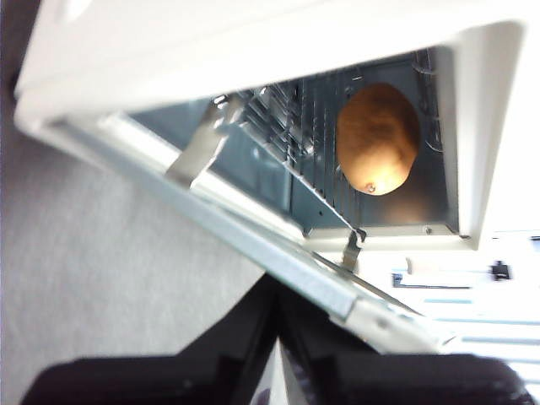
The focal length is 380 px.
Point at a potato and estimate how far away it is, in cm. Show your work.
Location: (377, 139)
Edges: (336, 139), (420, 139)
Size in the image = 420 - 336 = 84 px
Real size ~ 5.9 cm
Distance from the camera = focal length * real size / size in the image = 380 * 5.9 / 84 = 26.7 cm
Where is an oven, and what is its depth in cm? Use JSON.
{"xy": [253, 35], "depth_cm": 10.1}
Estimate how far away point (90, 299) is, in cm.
21.4
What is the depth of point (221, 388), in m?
0.057
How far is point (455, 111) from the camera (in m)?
0.137
